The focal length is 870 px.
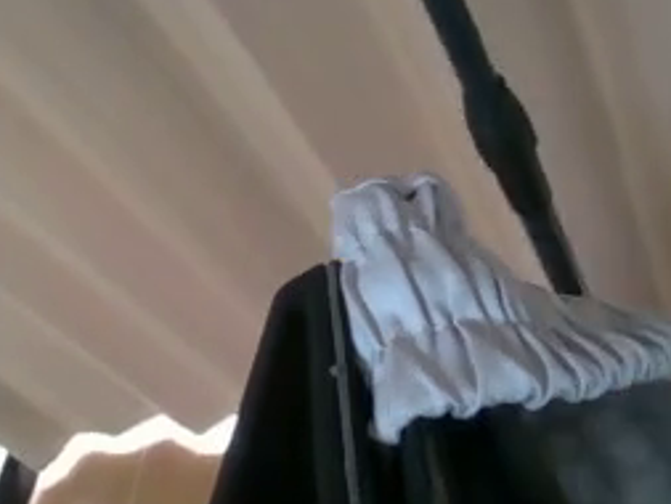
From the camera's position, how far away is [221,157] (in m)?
1.023

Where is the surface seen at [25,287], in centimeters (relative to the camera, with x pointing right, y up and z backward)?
(-46.8, -5.3, -130.2)

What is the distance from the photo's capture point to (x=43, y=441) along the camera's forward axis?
5.694ft

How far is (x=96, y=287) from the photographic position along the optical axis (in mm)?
1268

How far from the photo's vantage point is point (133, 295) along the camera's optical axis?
1270 mm

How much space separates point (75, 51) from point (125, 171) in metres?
0.171

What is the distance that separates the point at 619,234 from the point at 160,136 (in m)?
0.536

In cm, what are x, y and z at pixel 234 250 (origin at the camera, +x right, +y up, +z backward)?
(-13.4, 0.2, -114.5)

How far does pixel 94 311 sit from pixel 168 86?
0.509 metres

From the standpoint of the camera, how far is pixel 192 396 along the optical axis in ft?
4.933

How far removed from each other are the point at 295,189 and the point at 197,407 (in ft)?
2.090

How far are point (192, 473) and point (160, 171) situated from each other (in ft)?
2.494

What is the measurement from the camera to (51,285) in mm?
1291

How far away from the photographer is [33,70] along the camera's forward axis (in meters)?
0.930

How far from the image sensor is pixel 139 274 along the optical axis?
1219 mm

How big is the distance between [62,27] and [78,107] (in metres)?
0.101

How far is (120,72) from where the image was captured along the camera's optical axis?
92.9cm

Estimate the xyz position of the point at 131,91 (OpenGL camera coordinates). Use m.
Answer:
(-0.220, 0.171, -0.948)
